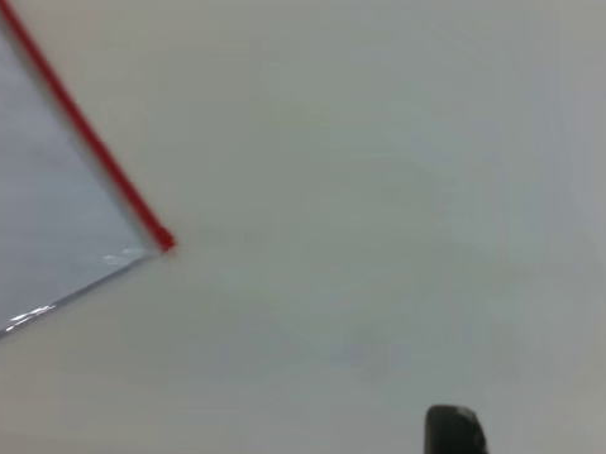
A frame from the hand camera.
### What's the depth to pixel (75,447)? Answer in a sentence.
I'd say 18.1 in.

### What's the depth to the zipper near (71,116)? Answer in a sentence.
I'd say 23.6 in.

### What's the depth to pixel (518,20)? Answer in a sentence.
I'd say 27.2 in.

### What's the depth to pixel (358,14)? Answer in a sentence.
I'd say 26.9 in.

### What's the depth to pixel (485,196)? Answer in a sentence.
I'd say 22.9 in.

